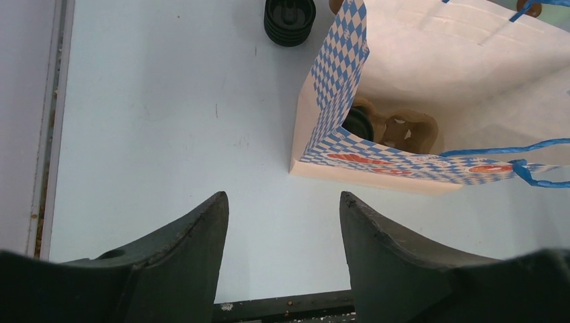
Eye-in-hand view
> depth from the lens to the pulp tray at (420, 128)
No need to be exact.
~0.49 m
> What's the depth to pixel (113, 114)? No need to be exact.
~0.48 m
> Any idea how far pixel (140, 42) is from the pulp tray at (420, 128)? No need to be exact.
~0.51 m
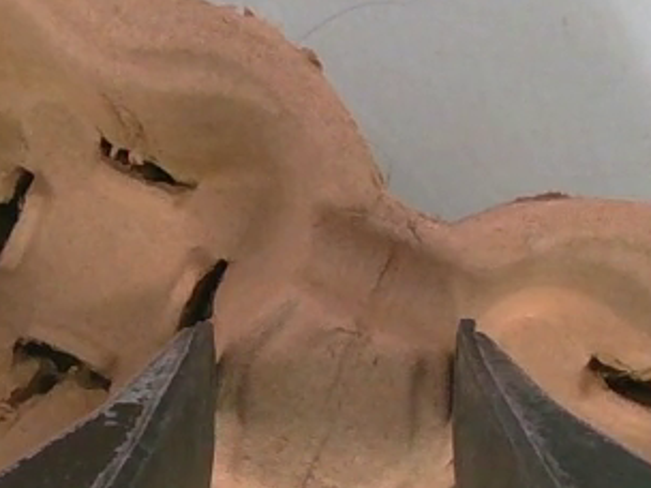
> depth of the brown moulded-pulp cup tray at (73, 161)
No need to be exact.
~0.19 m
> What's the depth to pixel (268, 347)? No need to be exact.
~0.15 m
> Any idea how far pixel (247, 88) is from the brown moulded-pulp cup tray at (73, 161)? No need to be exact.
~0.05 m
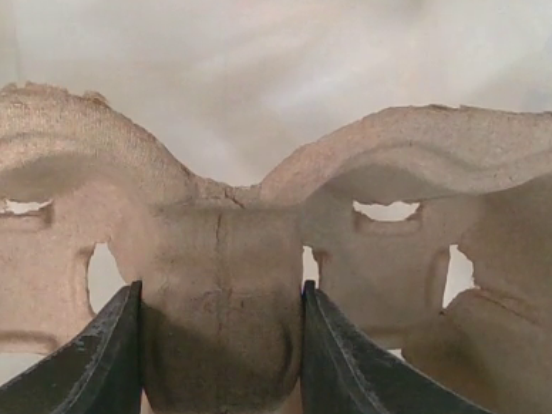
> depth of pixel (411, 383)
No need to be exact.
~0.09 m
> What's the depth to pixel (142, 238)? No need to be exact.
~0.13 m
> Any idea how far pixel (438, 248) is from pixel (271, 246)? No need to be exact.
~0.07 m
